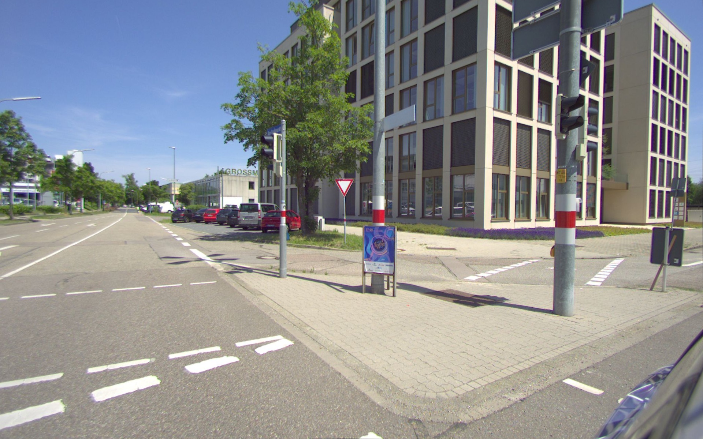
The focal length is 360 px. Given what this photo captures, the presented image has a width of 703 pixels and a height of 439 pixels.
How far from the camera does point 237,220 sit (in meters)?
25.3

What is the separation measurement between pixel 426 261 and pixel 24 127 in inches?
1431

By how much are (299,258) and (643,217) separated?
1728 inches

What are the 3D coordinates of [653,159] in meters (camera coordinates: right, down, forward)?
(32.88, -5.75, 39.03)

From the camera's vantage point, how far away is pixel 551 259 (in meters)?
12.9

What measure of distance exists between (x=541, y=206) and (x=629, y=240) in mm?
7185

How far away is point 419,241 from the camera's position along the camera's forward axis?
17.5 meters

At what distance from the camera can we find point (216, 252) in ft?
43.0

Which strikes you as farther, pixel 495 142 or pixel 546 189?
pixel 546 189

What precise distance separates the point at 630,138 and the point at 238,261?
46.9 m

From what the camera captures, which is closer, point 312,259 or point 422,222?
point 312,259

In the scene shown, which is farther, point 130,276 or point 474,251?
point 474,251

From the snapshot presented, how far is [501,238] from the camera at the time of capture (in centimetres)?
1962

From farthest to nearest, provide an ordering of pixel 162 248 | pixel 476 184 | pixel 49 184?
pixel 49 184 → pixel 476 184 → pixel 162 248

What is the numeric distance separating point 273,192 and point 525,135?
34.6m

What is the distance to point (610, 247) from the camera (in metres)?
17.2

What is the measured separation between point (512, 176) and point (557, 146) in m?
6.27

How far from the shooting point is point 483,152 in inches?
910

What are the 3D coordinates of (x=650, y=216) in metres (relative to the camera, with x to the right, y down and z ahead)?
(32.79, 0.14, 39.25)

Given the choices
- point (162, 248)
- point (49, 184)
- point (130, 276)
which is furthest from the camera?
point (49, 184)

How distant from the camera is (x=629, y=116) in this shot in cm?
4057

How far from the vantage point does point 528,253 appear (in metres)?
14.6

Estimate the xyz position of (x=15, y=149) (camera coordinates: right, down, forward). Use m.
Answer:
(-27.49, -5.29, 30.19)
